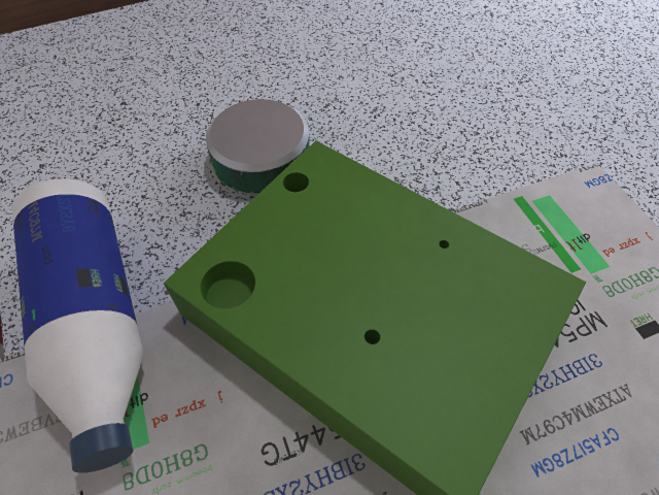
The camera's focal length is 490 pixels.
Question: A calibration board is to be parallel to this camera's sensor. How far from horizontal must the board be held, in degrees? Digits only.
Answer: 34

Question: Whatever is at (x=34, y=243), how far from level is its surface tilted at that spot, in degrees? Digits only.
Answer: 19

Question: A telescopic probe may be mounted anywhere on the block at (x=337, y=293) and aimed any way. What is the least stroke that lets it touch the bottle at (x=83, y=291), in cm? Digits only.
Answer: 2.4

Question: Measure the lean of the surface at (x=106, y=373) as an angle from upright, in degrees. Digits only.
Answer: 44

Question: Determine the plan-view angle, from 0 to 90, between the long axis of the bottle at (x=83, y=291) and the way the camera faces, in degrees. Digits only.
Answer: 24

